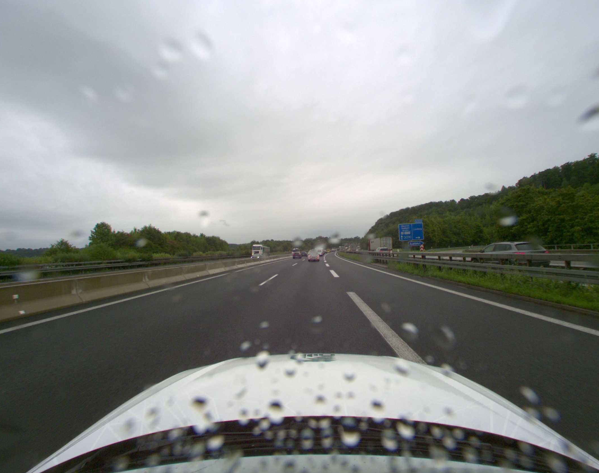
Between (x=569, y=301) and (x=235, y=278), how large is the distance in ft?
48.2

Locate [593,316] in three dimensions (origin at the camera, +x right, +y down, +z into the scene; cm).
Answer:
(658, 177, 579)

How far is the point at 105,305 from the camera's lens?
27.6ft

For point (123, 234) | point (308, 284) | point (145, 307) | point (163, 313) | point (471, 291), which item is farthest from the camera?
point (123, 234)

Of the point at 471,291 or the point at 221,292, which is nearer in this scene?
the point at 471,291

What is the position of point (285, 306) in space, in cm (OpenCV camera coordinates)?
(-38, 194, 760)

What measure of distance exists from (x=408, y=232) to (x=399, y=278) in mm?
56846

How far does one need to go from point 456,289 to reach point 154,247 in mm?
85200

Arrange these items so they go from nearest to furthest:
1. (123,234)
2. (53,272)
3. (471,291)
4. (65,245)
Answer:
(471,291), (53,272), (65,245), (123,234)

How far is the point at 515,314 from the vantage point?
19.7 feet

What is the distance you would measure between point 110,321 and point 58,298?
10.0 feet

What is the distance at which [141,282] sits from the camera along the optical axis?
12.1 meters

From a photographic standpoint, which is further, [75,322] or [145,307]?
[145,307]

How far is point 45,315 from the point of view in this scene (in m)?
7.33

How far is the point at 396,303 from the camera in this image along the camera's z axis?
301 inches

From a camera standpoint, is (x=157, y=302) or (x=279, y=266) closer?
(x=157, y=302)

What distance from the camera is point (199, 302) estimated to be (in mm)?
8612

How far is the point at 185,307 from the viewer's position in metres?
7.93

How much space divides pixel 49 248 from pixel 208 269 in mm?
62385

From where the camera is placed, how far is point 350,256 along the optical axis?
177 ft

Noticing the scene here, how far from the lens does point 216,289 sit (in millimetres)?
11392

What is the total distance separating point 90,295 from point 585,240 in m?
40.0

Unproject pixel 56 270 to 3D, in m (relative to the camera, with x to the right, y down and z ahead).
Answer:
(-21.58, 3.08, 25.01)
